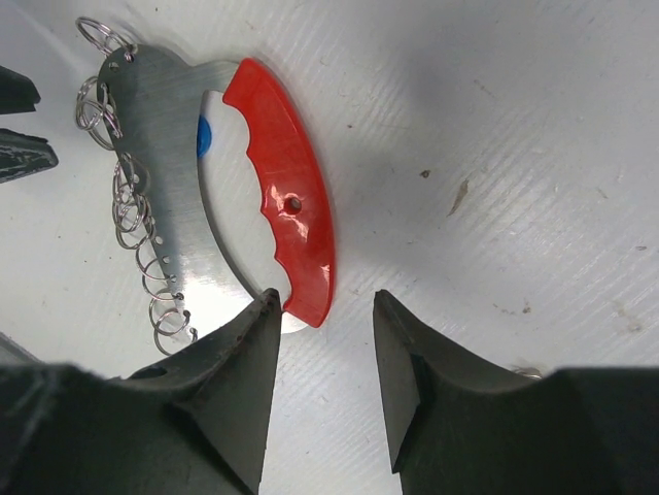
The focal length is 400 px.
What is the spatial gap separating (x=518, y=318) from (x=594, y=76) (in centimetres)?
9.5

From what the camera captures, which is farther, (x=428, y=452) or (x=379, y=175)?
(x=379, y=175)

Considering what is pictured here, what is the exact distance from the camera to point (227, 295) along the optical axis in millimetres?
200

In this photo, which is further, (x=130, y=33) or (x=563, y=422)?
(x=130, y=33)

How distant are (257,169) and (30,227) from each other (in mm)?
140

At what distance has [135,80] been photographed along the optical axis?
171 mm

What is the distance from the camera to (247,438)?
0.293 feet

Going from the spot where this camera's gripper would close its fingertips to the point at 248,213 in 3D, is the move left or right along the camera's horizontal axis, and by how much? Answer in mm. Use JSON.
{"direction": "left", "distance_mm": 36}

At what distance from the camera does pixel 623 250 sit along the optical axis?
0.15 m

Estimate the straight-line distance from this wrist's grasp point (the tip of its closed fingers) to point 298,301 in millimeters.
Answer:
40

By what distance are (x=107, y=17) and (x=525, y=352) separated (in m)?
0.23

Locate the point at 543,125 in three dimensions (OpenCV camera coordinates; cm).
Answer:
(7.7, -4.5, 14.4)

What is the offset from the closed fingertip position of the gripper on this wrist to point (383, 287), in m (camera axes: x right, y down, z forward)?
(0.025, -0.001, 0.030)

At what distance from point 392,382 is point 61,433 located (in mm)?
84

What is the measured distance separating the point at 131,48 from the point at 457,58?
0.13 m

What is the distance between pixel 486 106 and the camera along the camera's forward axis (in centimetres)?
14.6

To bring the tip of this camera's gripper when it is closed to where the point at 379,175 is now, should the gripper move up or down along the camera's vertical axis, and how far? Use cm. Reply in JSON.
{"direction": "up", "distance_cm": 4.8}

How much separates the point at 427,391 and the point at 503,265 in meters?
0.11

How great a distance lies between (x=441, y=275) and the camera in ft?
0.56

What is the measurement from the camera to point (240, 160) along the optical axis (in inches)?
6.85

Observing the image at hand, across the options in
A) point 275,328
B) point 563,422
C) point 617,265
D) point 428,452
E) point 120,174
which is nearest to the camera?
point 563,422

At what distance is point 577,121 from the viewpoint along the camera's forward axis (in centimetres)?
14.1

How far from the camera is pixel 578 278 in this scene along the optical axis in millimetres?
160

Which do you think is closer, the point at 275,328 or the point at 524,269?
the point at 275,328

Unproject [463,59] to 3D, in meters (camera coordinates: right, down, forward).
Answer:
(0.047, -0.068, 0.142)

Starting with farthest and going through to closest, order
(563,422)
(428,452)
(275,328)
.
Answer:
1. (275,328)
2. (428,452)
3. (563,422)

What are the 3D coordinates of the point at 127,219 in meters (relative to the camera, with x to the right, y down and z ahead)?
(-0.101, -0.015, 0.198)
